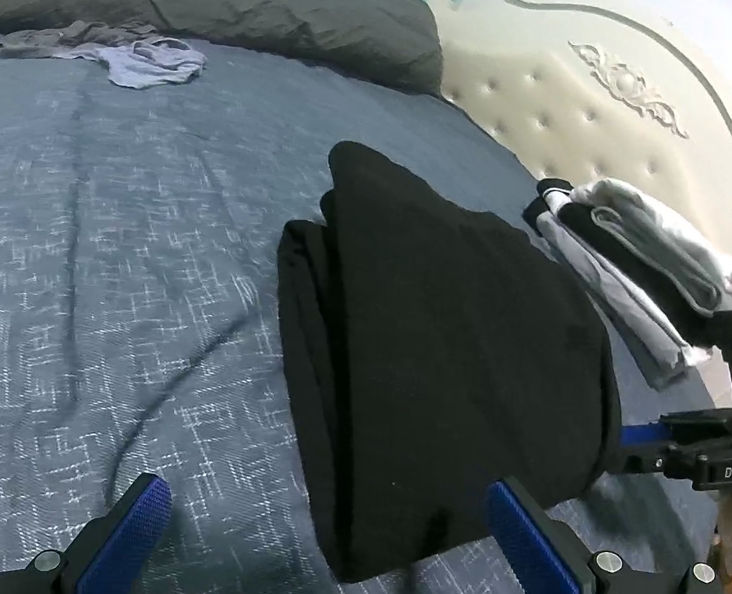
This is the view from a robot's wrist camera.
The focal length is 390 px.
distance from camera to pixel <243, 340> ... 20.5 cm
depth margin the blue-grey bedspread @ <39, 259> over pixel <92, 514> ... 5.7 cm
pixel <158, 565> depth value ... 11.0 cm
which farther pixel <409, 138> or pixel <648, 288> ... pixel <409, 138>
pixel <191, 529> depth ... 12.8 cm
distance from camera to pixel <235, 306> ... 21.4 cm
the blue-grey bedspread @ <39, 259> ↔ pixel <243, 340> distance ... 13.0 cm
